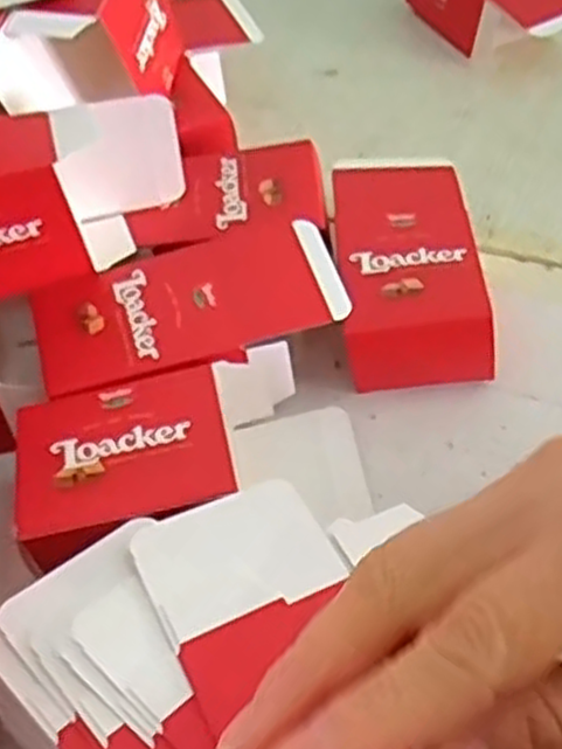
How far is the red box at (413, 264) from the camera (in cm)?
51.2
